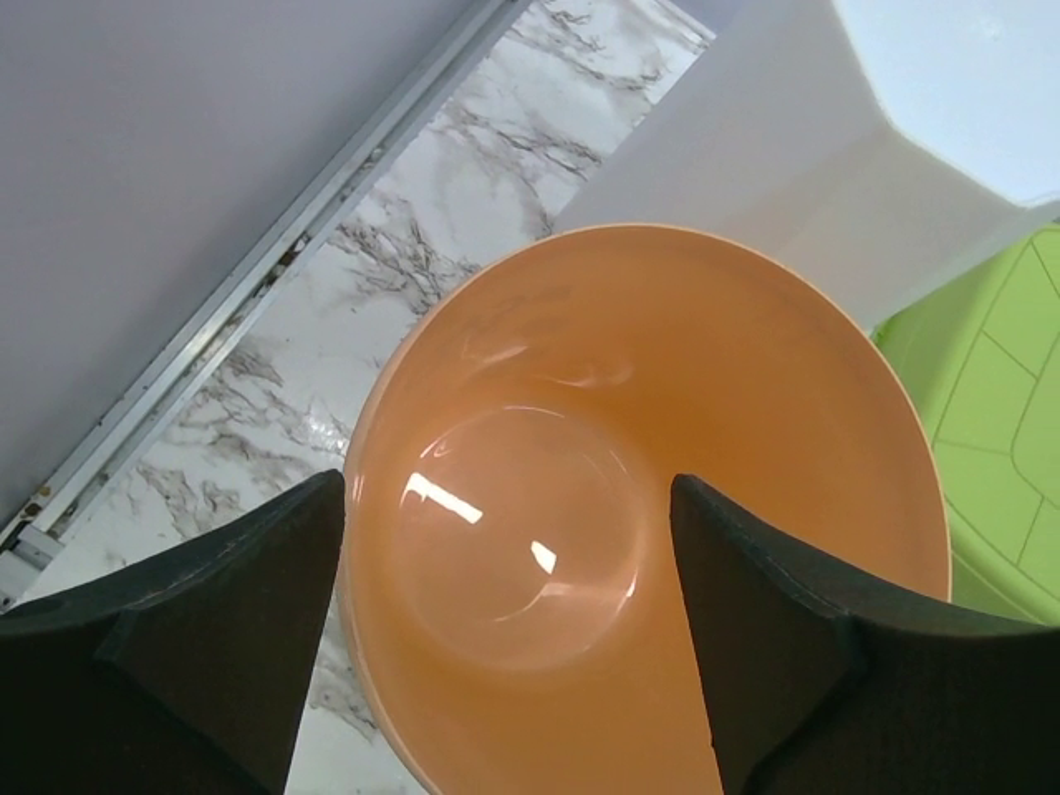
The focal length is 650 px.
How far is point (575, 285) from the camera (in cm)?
27.4
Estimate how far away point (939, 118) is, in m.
0.24
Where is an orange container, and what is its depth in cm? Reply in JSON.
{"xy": [616, 360], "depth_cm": 32.5}
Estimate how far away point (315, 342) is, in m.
0.45
